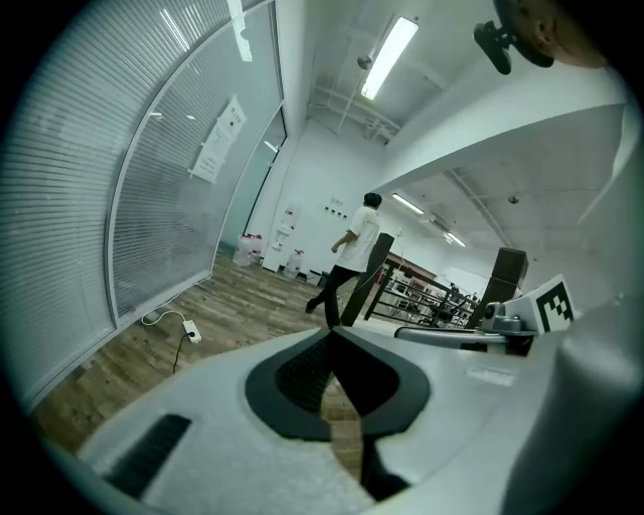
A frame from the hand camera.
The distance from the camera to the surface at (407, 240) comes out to 4.88 m.
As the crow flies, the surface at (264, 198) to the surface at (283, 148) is 1.00 m.
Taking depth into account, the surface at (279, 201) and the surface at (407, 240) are 4.33 m apart.
